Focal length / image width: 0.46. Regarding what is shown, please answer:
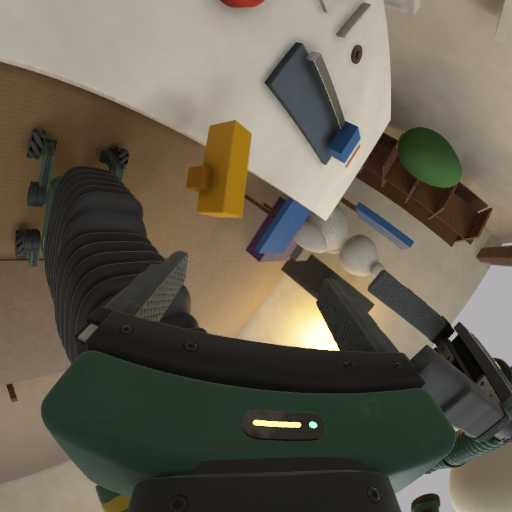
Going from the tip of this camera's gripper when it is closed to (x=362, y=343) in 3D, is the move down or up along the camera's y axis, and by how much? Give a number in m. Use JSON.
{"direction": "down", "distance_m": 0.027}

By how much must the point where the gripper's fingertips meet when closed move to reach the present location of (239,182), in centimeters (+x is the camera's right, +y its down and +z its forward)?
(-1.5, -9.1, 4.1)

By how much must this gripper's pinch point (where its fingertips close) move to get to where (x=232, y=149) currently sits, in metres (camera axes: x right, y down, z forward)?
(-0.021, -0.119, 0.023)

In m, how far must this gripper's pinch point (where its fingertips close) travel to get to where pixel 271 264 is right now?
3.43

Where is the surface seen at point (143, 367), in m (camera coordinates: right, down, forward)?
(-0.029, 0.028, 0.051)

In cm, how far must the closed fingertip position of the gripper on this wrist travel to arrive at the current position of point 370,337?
10.0

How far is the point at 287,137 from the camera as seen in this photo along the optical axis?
0.40 metres

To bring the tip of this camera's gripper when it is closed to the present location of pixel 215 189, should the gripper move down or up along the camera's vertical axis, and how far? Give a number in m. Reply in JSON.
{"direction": "up", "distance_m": 0.081}

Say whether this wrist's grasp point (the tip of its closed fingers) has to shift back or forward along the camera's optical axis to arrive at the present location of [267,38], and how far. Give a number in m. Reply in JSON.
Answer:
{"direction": "forward", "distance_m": 0.031}

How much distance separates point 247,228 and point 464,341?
2259mm

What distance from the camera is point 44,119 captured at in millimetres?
557

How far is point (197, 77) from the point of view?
204 mm

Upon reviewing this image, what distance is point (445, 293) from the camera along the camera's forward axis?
308.1cm

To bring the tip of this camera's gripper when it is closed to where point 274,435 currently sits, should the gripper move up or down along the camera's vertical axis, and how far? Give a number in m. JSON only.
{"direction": "down", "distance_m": 0.018}

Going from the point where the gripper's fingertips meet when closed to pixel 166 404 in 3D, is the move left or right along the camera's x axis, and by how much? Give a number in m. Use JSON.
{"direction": "left", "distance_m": 0.018}

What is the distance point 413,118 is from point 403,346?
355.3 centimetres

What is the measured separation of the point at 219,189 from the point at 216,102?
0.431 ft

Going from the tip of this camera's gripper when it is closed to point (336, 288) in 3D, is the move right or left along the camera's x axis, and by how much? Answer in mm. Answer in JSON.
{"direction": "right", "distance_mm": 60}

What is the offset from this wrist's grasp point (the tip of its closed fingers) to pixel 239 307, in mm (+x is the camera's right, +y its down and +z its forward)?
(-265, 811, 3584)

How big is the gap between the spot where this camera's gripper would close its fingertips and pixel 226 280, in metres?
2.62
